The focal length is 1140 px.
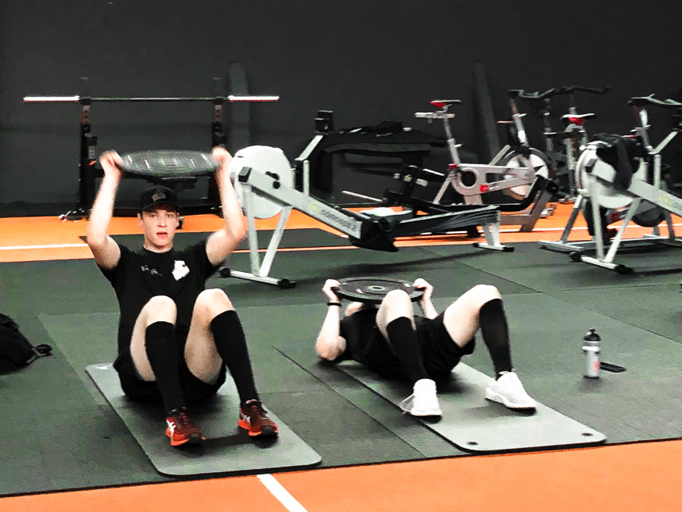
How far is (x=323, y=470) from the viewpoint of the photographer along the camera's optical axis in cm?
362

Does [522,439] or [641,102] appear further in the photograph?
[641,102]

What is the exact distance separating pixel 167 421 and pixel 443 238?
5304mm

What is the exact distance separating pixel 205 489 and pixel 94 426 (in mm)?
751

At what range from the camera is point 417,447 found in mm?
3854

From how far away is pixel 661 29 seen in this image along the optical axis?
39.5 ft

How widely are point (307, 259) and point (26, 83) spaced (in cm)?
369

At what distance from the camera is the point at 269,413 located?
4186 mm

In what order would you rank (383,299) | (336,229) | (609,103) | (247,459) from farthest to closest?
(609,103), (336,229), (383,299), (247,459)

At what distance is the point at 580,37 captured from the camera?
1173 cm

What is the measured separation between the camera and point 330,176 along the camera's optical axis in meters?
10.3

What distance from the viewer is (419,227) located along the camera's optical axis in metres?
7.88

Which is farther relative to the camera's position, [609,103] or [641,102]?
[609,103]

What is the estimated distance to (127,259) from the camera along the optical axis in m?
3.95

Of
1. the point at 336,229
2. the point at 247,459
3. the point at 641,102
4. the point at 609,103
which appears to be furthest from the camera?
the point at 609,103

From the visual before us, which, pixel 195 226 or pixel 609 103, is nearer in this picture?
pixel 195 226

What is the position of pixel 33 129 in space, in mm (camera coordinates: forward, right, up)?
(10060, -2758, 1140)

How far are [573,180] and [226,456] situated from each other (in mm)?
7455

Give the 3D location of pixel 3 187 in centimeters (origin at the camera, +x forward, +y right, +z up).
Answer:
(1004, -303, 61)

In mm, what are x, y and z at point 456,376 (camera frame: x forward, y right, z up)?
(4692, 471, -492)

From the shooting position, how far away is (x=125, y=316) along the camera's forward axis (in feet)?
13.0

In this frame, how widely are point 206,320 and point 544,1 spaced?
8.61 m

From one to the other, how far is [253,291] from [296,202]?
29.2 inches
